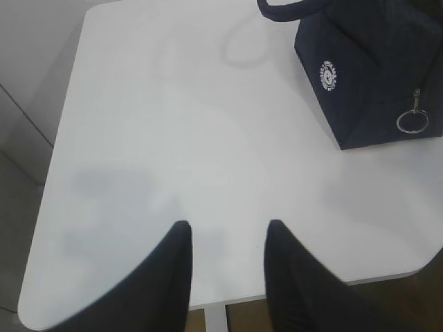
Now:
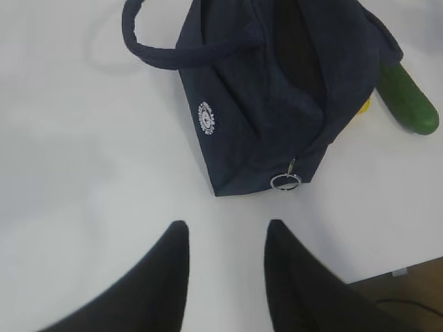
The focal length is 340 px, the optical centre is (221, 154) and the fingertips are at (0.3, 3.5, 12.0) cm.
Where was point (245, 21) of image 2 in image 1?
out of view
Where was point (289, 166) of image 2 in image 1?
[415, 100]
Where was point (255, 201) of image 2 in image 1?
[382, 154]
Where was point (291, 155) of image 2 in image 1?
[415, 85]
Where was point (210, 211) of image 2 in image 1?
[336, 164]
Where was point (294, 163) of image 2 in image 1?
[419, 96]
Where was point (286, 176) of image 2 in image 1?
[413, 113]
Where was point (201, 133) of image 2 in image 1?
[323, 94]
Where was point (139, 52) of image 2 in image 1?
[269, 13]
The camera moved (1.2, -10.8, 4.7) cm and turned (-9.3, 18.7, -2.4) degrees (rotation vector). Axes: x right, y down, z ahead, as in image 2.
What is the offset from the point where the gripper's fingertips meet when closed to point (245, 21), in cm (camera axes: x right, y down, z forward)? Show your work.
In image 1: out of view, so can't triangulate
Depth by eye ≈ 25.9 cm
Right of the camera = (x − centre x) × depth / focal length = (245 − 221) × 25.9 / 340 = 1.8 cm
Down from the camera = (y − centre y) × depth / focal length = (21 − 154) × 25.9 / 340 = -10.1 cm
From the fingertips = (right, down, depth) − fingertips = (1.8, -10.1, 25.9) − (0.3, 3.5, 12.0) = (1.5, -13.6, 13.9) cm
Between the fingers? no
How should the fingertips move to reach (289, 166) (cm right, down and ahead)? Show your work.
In image 1: (415, 100)
Lens distortion: small
Corrected for the turn = (415, 100) rotated by (9.3, -18.7, 2.4) degrees = (294, 57)
Parallax in y = 57 − 166 = -109 px
Pixels from centre = 57 − 154 = -97 px
Depth = (focal length × move down − pixels from centre × move ahead) / parallax = (340 × (-10.8) − (-97) × 4.7) / (-109) = (-3672 − (-455.9)) / (-109) = -3216.1 / (-109) = 29.5 cm
Right of the camera = (x − centre x) × depth / focal length = (289 − 221) × 29.5 / 340 = 5.9 cm
Down from the camera = (y − centre y) × depth / focal length = (166 − 154) × 29.5 / 340 = 1.0 cm
From the fingertips = (right, down, depth) − fingertips = (5.9, 1.0, 29.5) − (0.3, 3.5, 12.0) = (5.6, -2.5, 17.5) cm
Between the fingers? no
